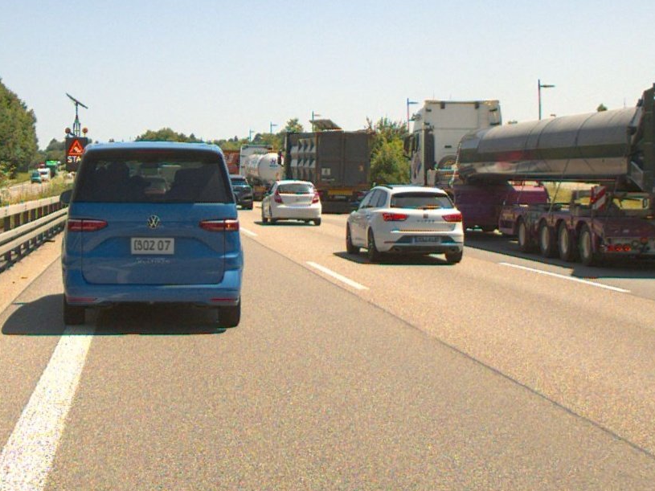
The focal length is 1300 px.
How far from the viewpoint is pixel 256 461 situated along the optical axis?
7.03 m

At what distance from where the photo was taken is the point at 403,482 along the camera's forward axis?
6730 millimetres

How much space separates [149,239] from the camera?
12.8 meters

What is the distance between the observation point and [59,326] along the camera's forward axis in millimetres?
13275

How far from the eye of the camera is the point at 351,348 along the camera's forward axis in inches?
467

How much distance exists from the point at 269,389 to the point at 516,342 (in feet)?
12.6

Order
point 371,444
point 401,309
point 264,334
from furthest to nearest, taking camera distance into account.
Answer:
point 401,309, point 264,334, point 371,444

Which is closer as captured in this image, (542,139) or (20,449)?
(20,449)

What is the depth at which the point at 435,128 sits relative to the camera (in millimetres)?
40882

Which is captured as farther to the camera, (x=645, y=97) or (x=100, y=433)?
(x=645, y=97)

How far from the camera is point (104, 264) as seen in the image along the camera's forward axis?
12625mm

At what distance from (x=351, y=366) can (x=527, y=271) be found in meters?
12.3

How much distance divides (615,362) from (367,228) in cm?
1436

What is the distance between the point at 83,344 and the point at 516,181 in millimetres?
26709

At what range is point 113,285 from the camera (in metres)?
12.6

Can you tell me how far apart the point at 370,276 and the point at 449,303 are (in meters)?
4.47

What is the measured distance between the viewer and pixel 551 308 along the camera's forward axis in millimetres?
16026

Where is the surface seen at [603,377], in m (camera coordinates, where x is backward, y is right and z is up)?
(-10.61, 2.15, -0.98)

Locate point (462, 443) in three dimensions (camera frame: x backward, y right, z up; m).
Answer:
(-7.76, 0.77, -1.09)

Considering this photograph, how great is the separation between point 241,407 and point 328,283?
1061cm

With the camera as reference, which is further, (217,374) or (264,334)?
(264,334)

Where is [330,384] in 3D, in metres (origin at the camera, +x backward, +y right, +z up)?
(-9.89, 0.02, -0.99)

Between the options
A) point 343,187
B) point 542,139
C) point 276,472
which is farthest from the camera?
point 343,187
